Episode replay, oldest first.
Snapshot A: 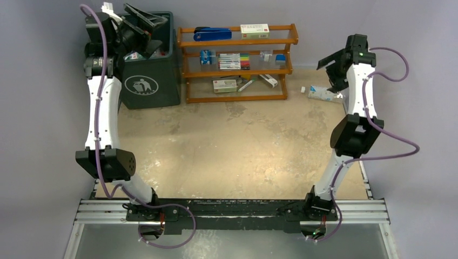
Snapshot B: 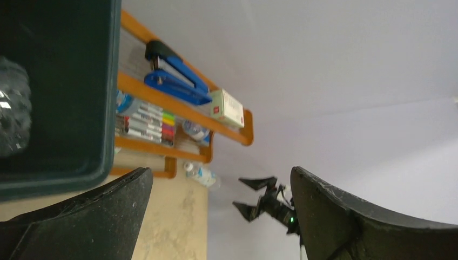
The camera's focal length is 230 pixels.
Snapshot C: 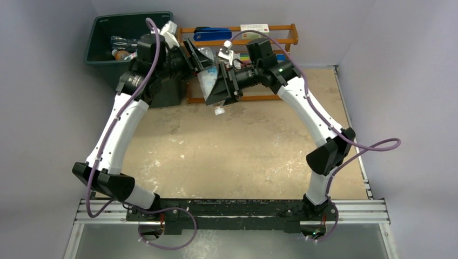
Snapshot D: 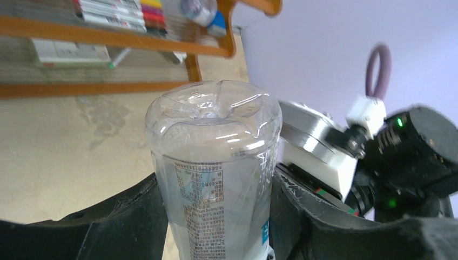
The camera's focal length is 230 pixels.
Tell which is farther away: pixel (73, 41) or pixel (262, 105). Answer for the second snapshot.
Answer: It's pixel (262, 105).
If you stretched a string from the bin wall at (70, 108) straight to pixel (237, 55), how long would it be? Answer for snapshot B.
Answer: ~38.0 centimetres
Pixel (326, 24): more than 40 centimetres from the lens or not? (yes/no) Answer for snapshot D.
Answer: Yes.
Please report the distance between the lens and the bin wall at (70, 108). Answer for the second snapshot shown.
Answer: Estimated at 21.0 centimetres.
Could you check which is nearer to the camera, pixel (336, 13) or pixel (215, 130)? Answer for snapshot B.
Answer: Going with pixel (336, 13).
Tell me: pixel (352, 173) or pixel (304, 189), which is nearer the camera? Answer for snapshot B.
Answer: Pixel (304, 189) is closer to the camera.
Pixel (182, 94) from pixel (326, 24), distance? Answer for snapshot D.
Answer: approx 74.6 centimetres
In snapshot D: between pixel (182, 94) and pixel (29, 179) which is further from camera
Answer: Farther: pixel (29, 179)
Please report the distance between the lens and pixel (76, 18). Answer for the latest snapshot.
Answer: That's 30.9 centimetres.
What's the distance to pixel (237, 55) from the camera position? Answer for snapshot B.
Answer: It's 52.0 centimetres away.
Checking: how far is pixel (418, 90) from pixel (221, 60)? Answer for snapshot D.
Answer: I get 56.5 centimetres.
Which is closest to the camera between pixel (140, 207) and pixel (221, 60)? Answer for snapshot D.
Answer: Pixel (140, 207), by the look of it.
